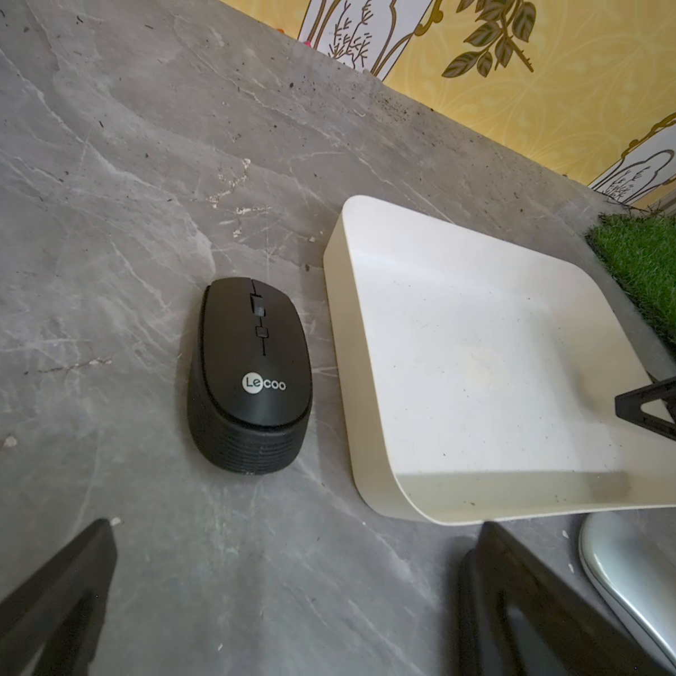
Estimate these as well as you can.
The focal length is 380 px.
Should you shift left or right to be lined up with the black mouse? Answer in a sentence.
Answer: Relative to the gripper, the black mouse is on the left.
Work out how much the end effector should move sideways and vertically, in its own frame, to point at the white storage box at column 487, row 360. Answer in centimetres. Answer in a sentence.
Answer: The in-plane displacement from the gripper axis to the white storage box at column 487, row 360 amounts to 15.4 cm right and 6.4 cm down.
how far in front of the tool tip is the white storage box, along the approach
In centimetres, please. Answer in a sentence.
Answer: Along the gripper's pointing direction, the white storage box lies ahead of the fingertips by 18.8 cm.
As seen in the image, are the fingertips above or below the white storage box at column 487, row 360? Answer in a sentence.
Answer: In the image, the fingertips are below the white storage box at column 487, row 360.
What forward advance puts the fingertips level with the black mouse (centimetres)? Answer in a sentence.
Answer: The forward distance from the fingertips along the tool axis to the black mouse is 7.8 cm.
